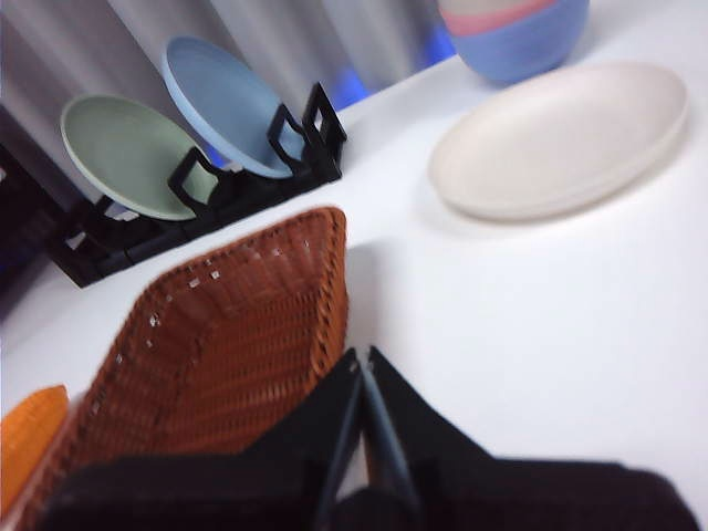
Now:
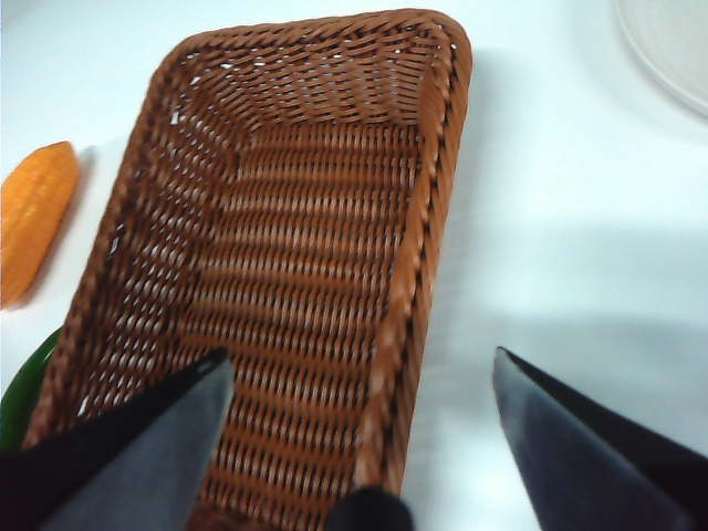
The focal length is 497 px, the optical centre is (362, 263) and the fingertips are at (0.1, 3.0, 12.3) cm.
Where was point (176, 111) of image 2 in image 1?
[153, 318]
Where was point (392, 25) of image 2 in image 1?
[297, 218]
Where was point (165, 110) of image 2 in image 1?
[145, 317]
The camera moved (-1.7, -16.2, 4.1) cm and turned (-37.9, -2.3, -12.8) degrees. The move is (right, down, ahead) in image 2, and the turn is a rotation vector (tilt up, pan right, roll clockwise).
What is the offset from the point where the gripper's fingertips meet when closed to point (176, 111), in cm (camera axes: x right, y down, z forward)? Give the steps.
In image 1: (153, 318)
Lens distortion: small
With the camera's turn undone = (153, 318) rotated by (37.9, 2.3, 12.8) degrees = (171, -98)
Parallax in y = -98 - 111 = -209 px
Pixels from centre = -98 - 263 = -361 px
Depth = (focal length × move down - pixels from centre × move ahead) / parallax = (497 × (-16.2) - (-361) × 4.1) / (-209) = (-8051.4 - (-1480.1)) / (-209) = -6571.3 / (-209) = 31.4 cm
Right of the camera = (x - centre x) × depth / focal length = (176 - 362) × 31.4 / 497 = -11.8 cm
Down from the camera = (y - centre y) × depth / focal length = (111 - 263) × 31.4 / 497 = -9.6 cm
Offset = (right, down, depth) - fingertips = (-11.8, -9.6, 31.4) - (0.1, 3.0, 12.3) = (-11.9, -12.6, 19.1) cm
Would the fingertips close on that exact spot? no
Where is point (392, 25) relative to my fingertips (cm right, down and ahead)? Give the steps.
In image 1: (297, 218)
Lens distortion: small
With the camera's turn undone = (297, 218) rotated by (37.9, 2.3, 12.8) degrees = (360, -216)
Parallax in y = -216 - 25 = -241 px
Pixels from centre = -216 - 263 = -479 px
Depth = (focal length × move down - pixels from centre × move ahead) / parallax = (497 × (-16.2) - (-479) × 4.1) / (-241) = (-8051.4 - (-1963.9)) / (-241) = -6087.5 / (-241) = 25.3 cm
Right of the camera = (x - centre x) × depth / focal length = (392 - 362) × 25.3 / 497 = 1.5 cm
Down from the camera = (y - centre y) × depth / focal length = (25 - 263) × 25.3 / 497 = -12.1 cm
Offset = (right, down, depth) - fingertips = (1.5, -12.1, 25.3) - (0.1, 3.0, 12.3) = (1.4, -15.1, 13.0) cm
Would the fingertips close on that exact spot? no
